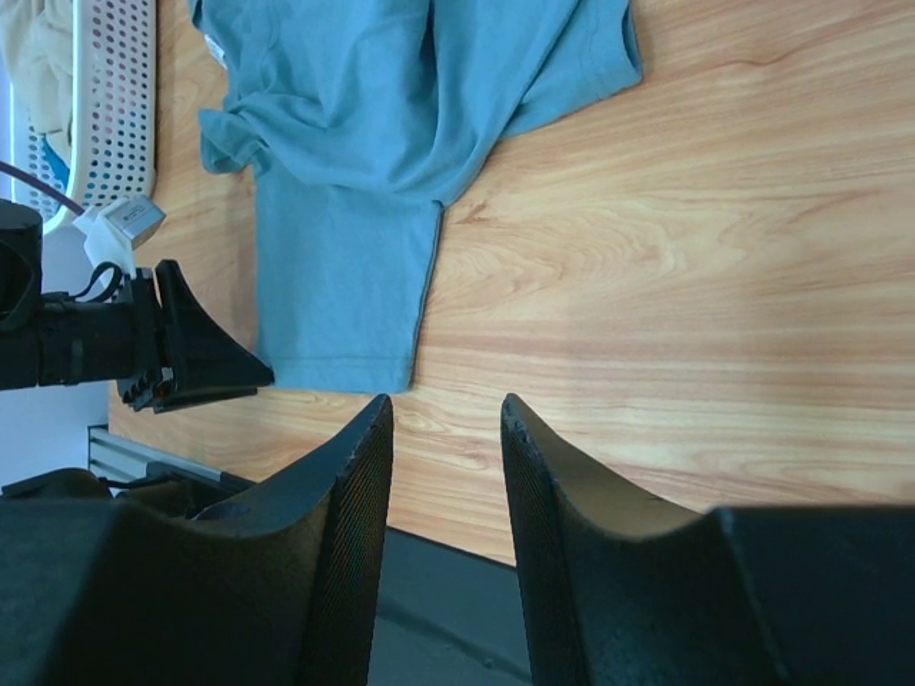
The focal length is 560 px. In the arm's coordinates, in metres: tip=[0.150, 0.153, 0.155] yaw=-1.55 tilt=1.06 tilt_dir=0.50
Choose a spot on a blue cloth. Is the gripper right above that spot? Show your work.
Blue cloth: pixel (366, 107)
Where the gripper would land: (649, 388)
Error right in the picture ~ -0.168 m
Error up in the picture ~ 0.175 m
Picture right, in the arm's axes = (cos(yaw), sin(yaw)) = (cos(-1.55), sin(-1.55)) = (0.021, -1.000)
Picture up, in the arm's axes = (-sin(yaw), cos(yaw)) = (1.000, 0.021)
Move = error right * picture right + error up * picture up = -0.168 * (0.021, -1.000) + 0.175 * (1.000, 0.021) = (0.171, 0.172) m
New position = tip + move = (0.150, 0.153) + (0.171, 0.172) = (0.321, 0.325) m
Length of the move = sqrt(0.171**2 + 0.172**2) = 0.243 m
Lined up (within 0.02 m)? 0.243 >= 0.02, so no
